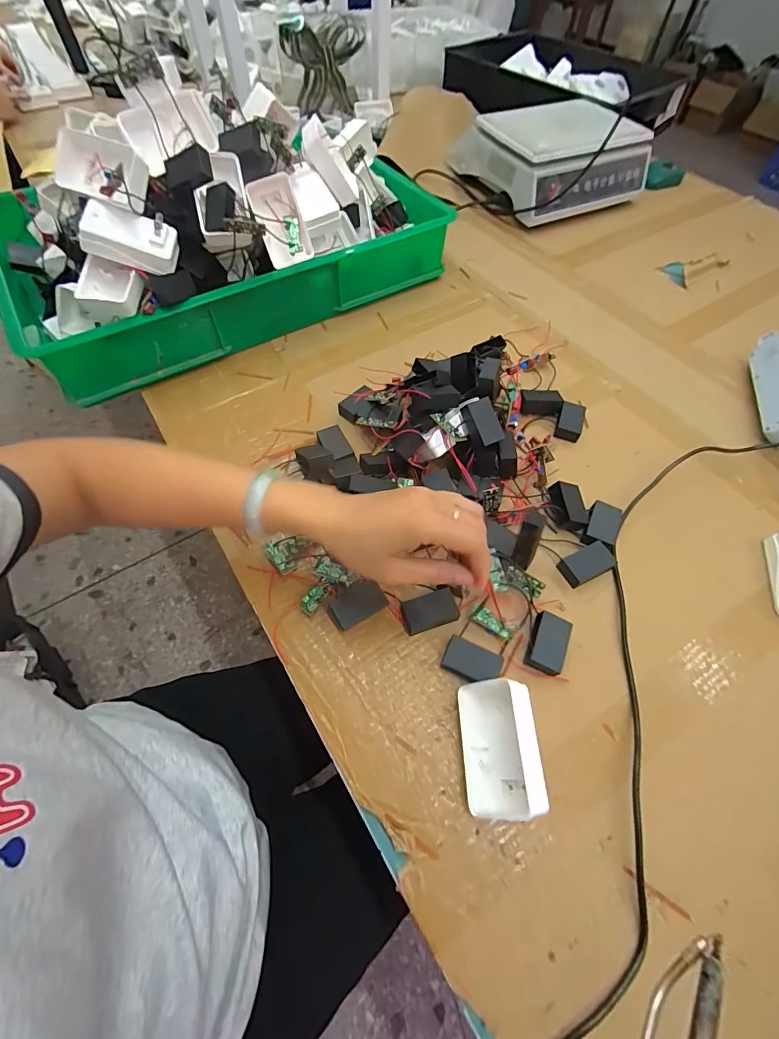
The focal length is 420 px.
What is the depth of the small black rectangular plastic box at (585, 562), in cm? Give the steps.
Edge pixels: (562, 576), (611, 551)
Actual span ≈ 5.4 cm
Span in the image = √((611 - 562)² + (576 - 551)²) = 55 px
Depth = focal length · actual span / span in the image = 420 · 5.4 / 55 = 41.2 cm
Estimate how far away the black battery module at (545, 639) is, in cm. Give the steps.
Edge pixels: (555, 614), (541, 672)
Actual span ≈ 5.4 cm
Span in the image = √((555 - 541)² + (672 - 614)²) = 60 px
Depth = focal length · actual span / span in the image = 420 · 5.4 / 60 = 37.8 cm
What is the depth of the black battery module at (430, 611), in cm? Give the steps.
Edge pixels: (402, 620), (456, 601)
Actual span ≈ 5.4 cm
Span in the image = √((456 - 402)² + (620 - 601)²) = 57 px
Depth = focal length · actual span / span in the image = 420 · 5.4 / 57 = 39.8 cm
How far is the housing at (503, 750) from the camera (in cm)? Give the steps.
Edge pixels: (488, 680), (511, 822)
Actual span ≈ 11.2 cm
Span in the image = √((511 - 488)² + (822 - 680)²) = 144 px
Depth = focal length · actual span / span in the image = 420 · 11.2 / 144 = 32.7 cm
